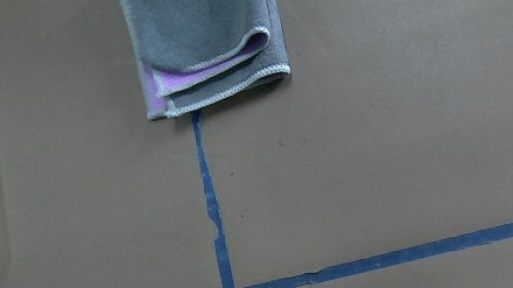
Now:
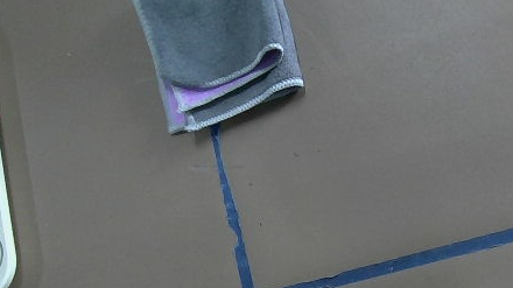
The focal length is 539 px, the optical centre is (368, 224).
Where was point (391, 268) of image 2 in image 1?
[377, 264]
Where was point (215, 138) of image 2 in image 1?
[196, 125]
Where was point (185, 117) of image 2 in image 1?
[165, 102]
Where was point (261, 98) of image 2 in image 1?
[246, 84]
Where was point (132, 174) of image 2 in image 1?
[107, 161]
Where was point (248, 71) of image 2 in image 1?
[233, 56]
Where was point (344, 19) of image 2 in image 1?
[334, 4]
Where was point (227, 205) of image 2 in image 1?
[208, 196]
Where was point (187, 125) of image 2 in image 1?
[166, 110]
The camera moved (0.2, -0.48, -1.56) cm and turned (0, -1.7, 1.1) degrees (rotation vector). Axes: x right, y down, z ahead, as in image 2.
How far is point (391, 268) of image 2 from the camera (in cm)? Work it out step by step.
Match in image 1: (377, 264)
Lens distortion: small
With the camera's turn undone = (377, 264) rotated by (0, 1.7, -1.1) degrees = (394, 264)
Shift in y = 264 − 268 = -4 px, too small to triangulate
Depth by eye ≈ 39.9 cm
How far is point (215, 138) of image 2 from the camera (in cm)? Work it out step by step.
Match in image 1: (196, 125)
Lens distortion: small
With the camera's turn undone = (196, 125) rotated by (0, 1.7, -1.1) degrees = (212, 129)
Shift in y = 129 − 138 = -9 px, too small to triangulate
Depth by eye ≈ 43.8 cm
